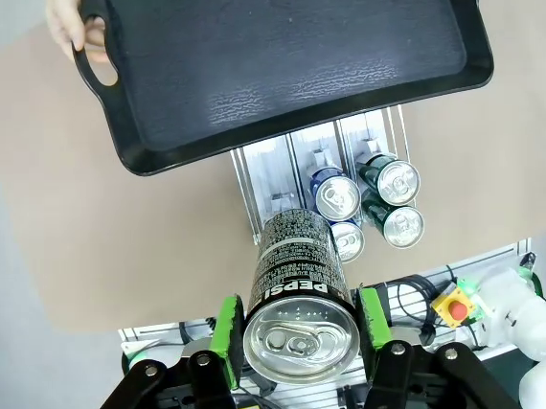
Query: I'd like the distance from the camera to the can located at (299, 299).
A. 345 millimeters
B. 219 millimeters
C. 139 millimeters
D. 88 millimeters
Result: C
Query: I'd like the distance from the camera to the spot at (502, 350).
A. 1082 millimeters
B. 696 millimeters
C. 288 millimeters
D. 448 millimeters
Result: B
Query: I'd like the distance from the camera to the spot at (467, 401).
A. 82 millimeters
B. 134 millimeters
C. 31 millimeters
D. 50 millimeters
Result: A
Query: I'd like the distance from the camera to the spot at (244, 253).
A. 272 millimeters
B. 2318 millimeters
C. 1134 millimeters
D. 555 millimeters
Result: D
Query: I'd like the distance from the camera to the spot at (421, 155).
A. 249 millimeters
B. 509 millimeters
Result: B
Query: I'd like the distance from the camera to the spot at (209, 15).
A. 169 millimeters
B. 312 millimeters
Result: B
